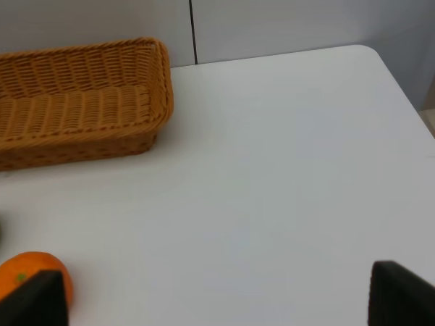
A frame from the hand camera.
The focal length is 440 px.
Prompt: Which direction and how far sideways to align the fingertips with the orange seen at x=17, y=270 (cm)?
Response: Left 15.4 centimetres.

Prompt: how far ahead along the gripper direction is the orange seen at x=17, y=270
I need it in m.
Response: Roughly 0.219 metres.

